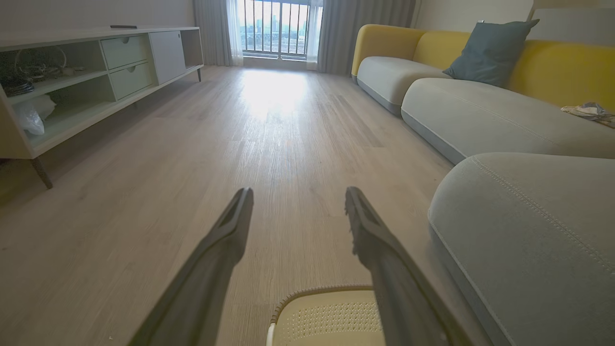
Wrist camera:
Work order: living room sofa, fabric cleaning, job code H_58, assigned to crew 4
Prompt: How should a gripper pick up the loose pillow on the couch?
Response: Pinch it gently by a corner or edge and lift it slowly, since it is soft and will change shape.

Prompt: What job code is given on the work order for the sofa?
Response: H_58

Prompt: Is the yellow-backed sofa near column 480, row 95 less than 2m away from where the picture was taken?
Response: yes

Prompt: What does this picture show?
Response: It shows a living room with a yellow and grey sofa on the right, a low cabinet on the left and a window at the far end, seen past the two jaws of a gripper.

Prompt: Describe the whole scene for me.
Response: A gripper points down a living room with a pale wood floor, towards a bright window with curtains and railings. A long sofa with a yellow back and grey seats runs along the right, and a low white cabinet with drawers and open shelves stands on the left. Part of a cream-coloured object with a dotted surface is visible at the bottom, between the jaws.

